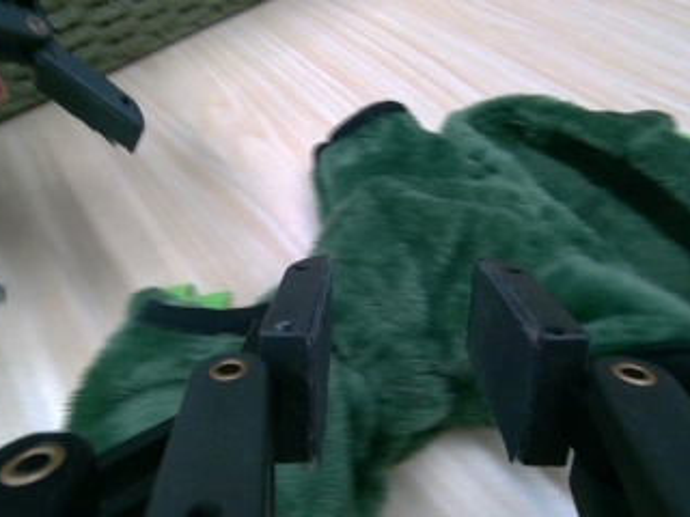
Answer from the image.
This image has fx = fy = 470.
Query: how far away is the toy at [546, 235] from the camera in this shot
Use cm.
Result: About 13.1cm.
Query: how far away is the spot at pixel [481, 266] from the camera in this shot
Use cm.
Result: About 9.5cm.
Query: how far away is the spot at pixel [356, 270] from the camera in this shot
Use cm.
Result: About 15.4cm.
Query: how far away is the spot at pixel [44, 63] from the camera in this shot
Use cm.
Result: About 16.9cm.
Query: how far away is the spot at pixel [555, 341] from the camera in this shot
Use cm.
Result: About 6.9cm.
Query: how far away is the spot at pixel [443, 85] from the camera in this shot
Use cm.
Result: About 26.2cm.
